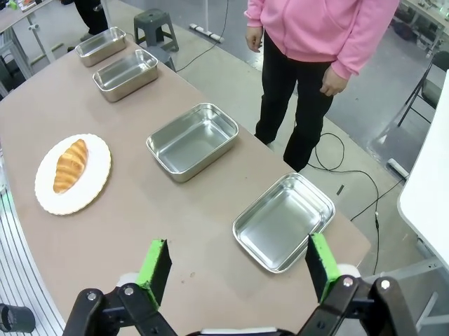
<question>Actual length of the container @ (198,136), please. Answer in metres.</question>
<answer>0.189 m.</answer>
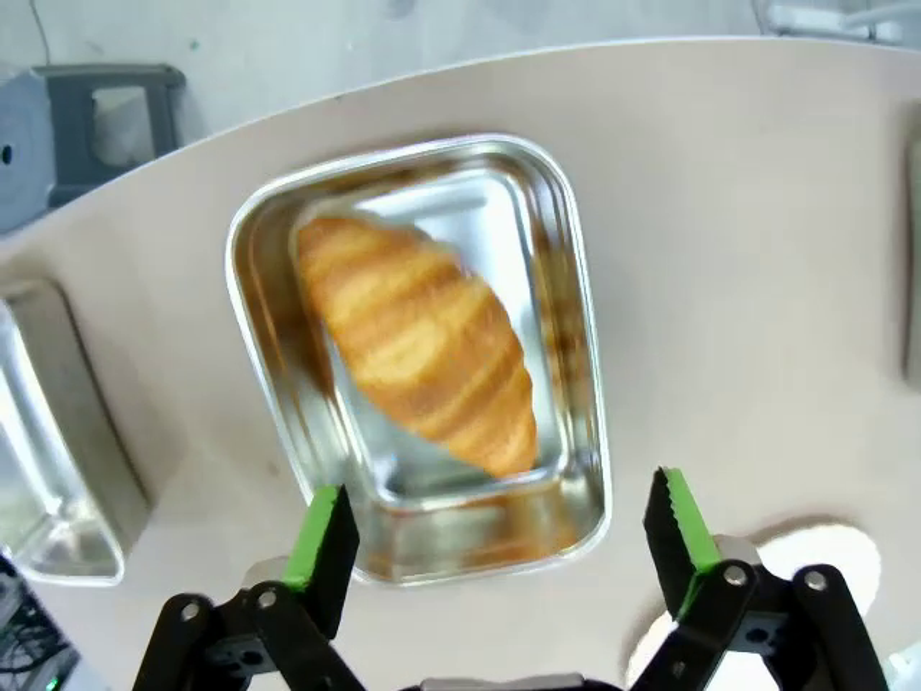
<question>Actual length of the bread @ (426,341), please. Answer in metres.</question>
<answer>0.129 m.</answer>
